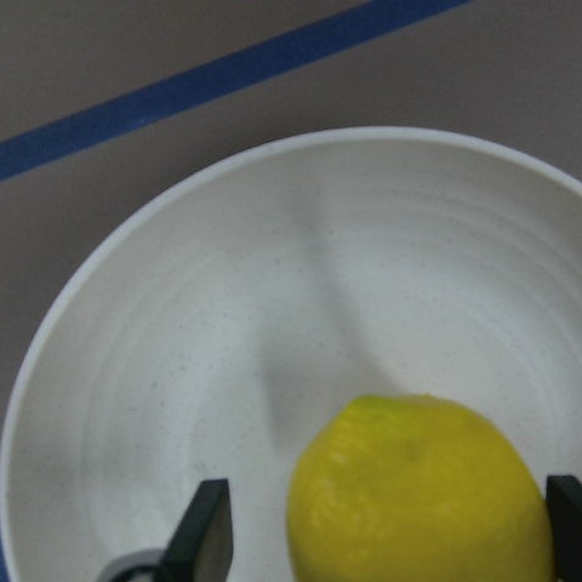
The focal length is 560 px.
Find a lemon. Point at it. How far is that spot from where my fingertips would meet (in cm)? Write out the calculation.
Where the fingertips would meet: at (384, 494), depth ≈ 16.0 cm
Lemon: at (411, 491), depth ≈ 13.7 cm
Forward = object depth - fingertip depth = 13.7 - 16.0 = -2.3 cm
Right of the fingertips ≈ 0.5 cm
Down from the fingertips ≈ -0.9 cm
Distance = sqrt(forward^2 + right^2 + down^2) = sqrt((-2.3)^2 + 0.5^2 + (-0.9)^2) = 2.5 cm
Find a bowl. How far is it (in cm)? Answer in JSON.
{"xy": [323, 269], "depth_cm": 16.3}
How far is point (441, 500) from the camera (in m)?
0.135
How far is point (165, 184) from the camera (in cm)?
16.1
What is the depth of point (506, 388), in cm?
17.2
